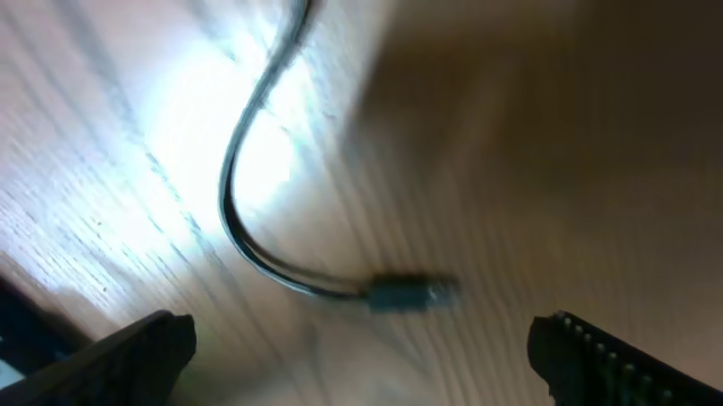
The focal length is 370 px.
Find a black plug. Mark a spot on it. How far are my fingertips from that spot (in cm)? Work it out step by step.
Where the fingertips would meet: at (360, 333), depth ≈ 9.5 cm
Black plug: at (400, 292), depth ≈ 17.5 cm
Forward = object depth − fingertip depth = 17.5 − 9.5 = 8.0 cm
Right of the fingertips ≈ 1.8 cm
Down from the fingertips ≈ 0.9 cm
Total distance = √(forward² + right² + down²) = √(8.0² + 1.8² + 0.9²) = 8.2 cm
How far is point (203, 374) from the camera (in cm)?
23.4
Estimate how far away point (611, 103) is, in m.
0.127
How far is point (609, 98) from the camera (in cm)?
12.6
